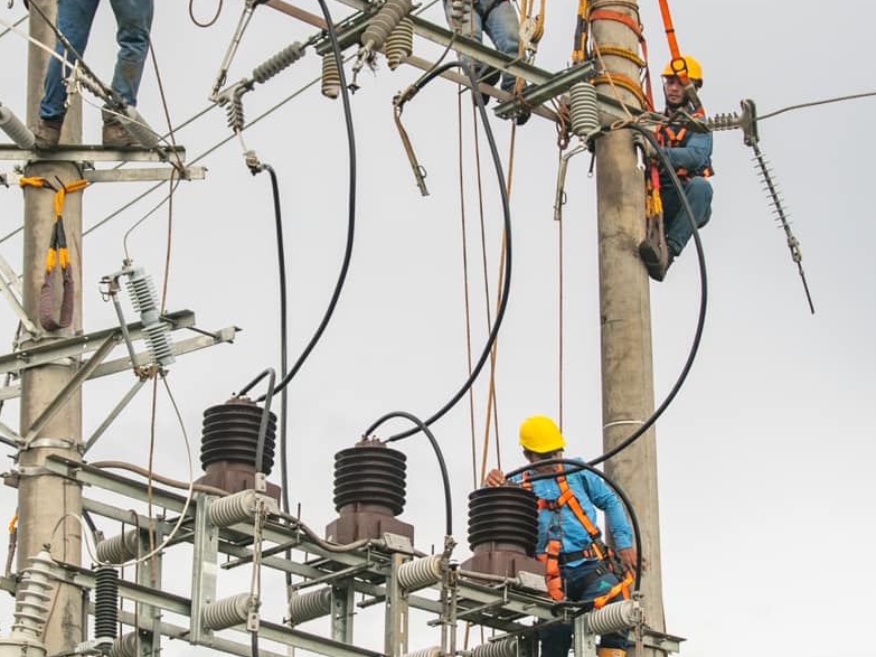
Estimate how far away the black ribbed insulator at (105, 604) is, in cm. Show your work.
Opposite edges: (106, 564), (105, 644)
Real span ≈ 35.0 cm
Span in the image = √((106 - 105)² + (644 - 564)²) = 80 px
Focal length ≈ 2640 px
Distance from the camera = focal length × real span / span in the image = 2640 × 35.0 / 80 = 1155.0 cm
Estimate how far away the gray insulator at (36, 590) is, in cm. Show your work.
Opposite edges: (46, 550), (24, 636)
Real span ≈ 38.1 cm
Span in the image = √((46 - 24)² + (636 - 550)²) = 89 px
Distance from the camera = focal length × real span / span in the image = 2640 × 38.1 / 89 = 1130.2 cm
